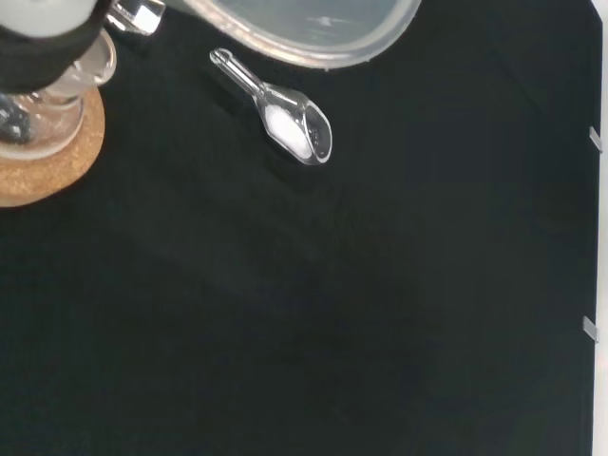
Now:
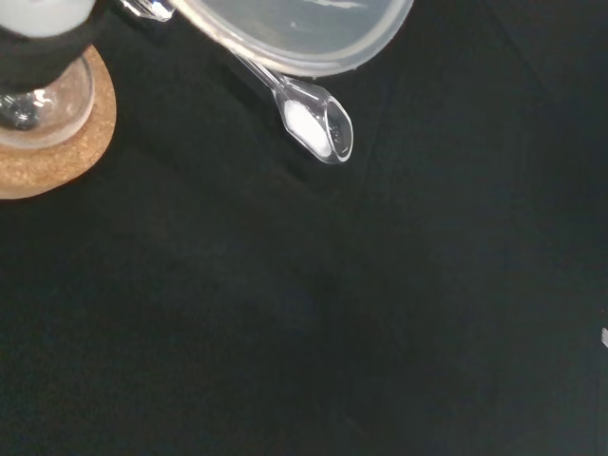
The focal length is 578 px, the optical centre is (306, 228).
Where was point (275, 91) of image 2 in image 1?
[255, 97]
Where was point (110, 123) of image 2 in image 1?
[99, 134]
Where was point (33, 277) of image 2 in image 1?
[32, 279]
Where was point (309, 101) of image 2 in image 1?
[288, 105]
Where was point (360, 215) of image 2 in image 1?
[341, 212]
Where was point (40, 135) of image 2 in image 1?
[35, 148]
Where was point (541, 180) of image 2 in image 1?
[517, 174]
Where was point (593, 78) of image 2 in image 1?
[568, 73]
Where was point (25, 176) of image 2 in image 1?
[22, 185]
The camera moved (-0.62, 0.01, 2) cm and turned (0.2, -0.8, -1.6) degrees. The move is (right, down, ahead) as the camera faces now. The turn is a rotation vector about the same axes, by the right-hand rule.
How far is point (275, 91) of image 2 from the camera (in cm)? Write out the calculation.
Match in image 1: (255, 97)
Lens distortion: small
Corrected for the turn = (255, 97) rotated by (-0.2, 0.8, 1.6) degrees = (267, 98)
Shift in x = 267 - 275 = -8 px, too small to triangulate
Estimated depth ≈ 35.3 cm
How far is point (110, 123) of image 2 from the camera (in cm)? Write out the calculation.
Match in image 1: (99, 134)
Lens distortion: small
Corrected for the turn = (99, 134) rotated by (-0.2, 0.8, 1.6) degrees = (111, 131)
Shift in y = 131 - 123 = 8 px, too small to triangulate
Estimated depth ≈ 25.1 cm
